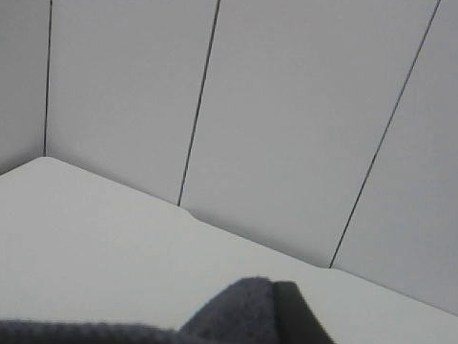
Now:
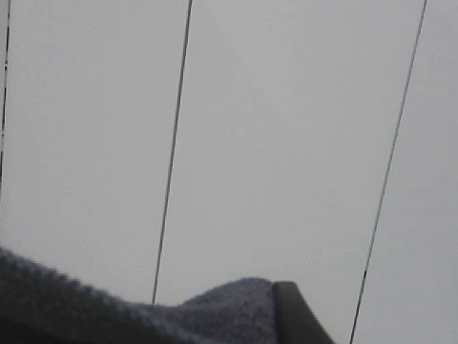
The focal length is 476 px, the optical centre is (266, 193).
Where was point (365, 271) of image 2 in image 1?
[375, 156]
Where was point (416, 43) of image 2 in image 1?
out of view
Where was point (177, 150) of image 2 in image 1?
[223, 31]
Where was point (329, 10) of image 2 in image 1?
out of view
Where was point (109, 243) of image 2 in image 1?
[154, 109]
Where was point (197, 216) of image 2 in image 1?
[234, 94]
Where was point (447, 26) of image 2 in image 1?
out of view
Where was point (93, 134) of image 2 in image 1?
[145, 5]
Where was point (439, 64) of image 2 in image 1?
out of view
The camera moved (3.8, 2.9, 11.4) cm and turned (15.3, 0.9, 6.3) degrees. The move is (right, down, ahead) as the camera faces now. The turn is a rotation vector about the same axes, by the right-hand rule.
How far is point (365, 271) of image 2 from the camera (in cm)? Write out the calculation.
In image 1: (375, 156)
Lens distortion: small
Without the rotation = (375, 156) rotated by (-15.3, -0.9, -6.3) degrees = (371, 272)
Disparity in x = 371 − 365 = 6 px, too small to triangulate
Estimated depth ≈ 82.2 cm
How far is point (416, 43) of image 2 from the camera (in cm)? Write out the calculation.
In image 1: out of view, so can't triangulate
Estimated depth ≈ 71.9 cm
